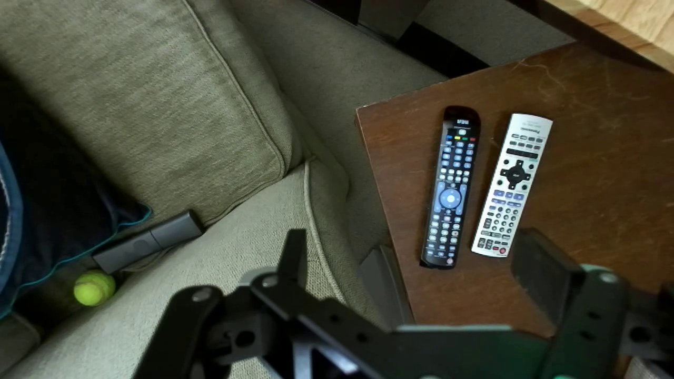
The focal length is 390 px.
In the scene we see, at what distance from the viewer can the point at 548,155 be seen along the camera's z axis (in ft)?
1.685

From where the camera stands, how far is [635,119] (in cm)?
50.0

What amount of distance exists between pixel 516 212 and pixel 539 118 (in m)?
0.123

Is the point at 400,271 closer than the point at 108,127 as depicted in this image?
Yes

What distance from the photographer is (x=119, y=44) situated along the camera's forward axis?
608 mm

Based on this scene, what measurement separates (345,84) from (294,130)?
1.410ft

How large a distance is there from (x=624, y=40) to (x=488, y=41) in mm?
715

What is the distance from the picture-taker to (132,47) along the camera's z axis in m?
0.610

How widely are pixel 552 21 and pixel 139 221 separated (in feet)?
2.197

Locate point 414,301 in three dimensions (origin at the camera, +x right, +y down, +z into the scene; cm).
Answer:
(11.2, 16.2, 56.9)

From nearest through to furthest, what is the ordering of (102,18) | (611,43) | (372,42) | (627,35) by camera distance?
1. (627,35)
2. (611,43)
3. (102,18)
4. (372,42)

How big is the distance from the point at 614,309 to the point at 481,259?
48.0 centimetres

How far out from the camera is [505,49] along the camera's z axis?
3.323 ft

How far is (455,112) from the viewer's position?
488 mm

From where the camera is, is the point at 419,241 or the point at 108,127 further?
the point at 108,127

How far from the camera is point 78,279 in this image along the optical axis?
702mm

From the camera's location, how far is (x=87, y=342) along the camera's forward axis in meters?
0.538

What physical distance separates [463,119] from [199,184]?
44.7 centimetres

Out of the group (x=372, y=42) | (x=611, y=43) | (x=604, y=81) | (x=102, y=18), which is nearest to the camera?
(x=611, y=43)

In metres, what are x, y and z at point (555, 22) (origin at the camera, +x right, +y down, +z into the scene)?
(0.225, -0.176, 0.400)

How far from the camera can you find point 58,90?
623 millimetres

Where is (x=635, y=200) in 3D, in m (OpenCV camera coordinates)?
(0.401, 0.011, 0.522)

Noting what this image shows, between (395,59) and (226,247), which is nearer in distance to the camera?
(226,247)
